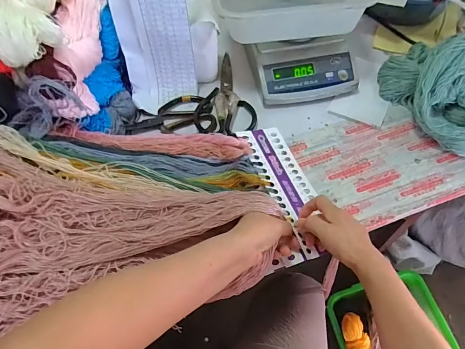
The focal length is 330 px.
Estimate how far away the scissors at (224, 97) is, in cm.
62.9
